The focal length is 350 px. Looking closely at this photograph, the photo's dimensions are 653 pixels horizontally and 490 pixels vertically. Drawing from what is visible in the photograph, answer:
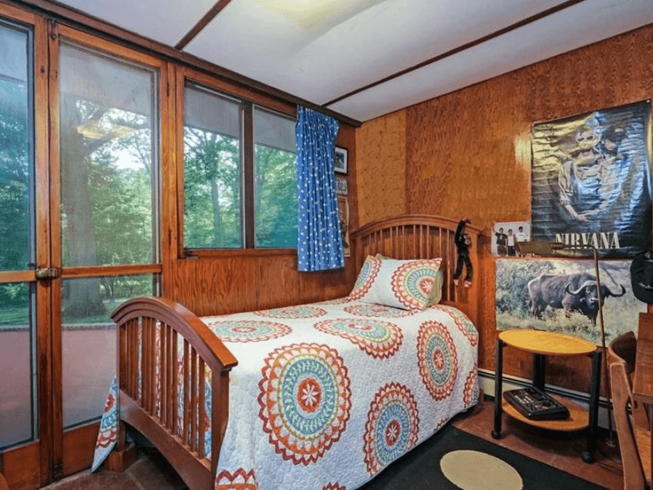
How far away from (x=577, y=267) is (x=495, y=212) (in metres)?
0.63

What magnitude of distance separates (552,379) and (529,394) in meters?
0.34

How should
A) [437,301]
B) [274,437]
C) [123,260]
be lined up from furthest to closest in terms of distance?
1. [437,301]
2. [123,260]
3. [274,437]

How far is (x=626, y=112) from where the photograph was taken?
7.09ft

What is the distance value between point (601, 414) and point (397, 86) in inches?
100

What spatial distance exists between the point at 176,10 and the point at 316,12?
71 centimetres

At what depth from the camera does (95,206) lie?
187cm

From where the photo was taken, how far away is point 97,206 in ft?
6.15

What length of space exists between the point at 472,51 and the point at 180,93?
1.86 meters

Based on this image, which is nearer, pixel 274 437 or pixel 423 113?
pixel 274 437

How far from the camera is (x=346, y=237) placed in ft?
10.9

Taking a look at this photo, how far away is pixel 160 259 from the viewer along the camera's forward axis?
2101 mm

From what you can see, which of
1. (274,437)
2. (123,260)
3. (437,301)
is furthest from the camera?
(437,301)

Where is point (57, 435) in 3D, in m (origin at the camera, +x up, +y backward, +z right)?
(-0.97, -1.70, -1.36)

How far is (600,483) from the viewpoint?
173 centimetres

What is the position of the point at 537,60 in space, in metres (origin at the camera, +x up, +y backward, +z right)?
(1.24, -2.45, 1.41)

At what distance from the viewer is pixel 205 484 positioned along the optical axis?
121 cm

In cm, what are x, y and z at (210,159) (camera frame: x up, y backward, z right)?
(59, -239, -81)

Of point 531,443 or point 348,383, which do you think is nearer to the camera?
point 348,383

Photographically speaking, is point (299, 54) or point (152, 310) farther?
point (299, 54)

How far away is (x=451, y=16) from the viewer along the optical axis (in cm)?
190

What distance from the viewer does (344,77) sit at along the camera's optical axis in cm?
255

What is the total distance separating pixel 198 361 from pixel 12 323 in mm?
1052
